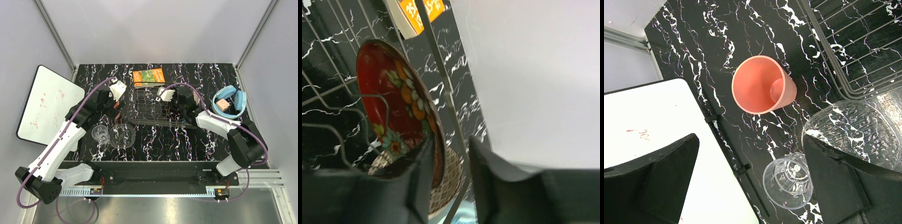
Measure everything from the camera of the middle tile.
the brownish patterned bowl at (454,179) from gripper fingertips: 0.086m
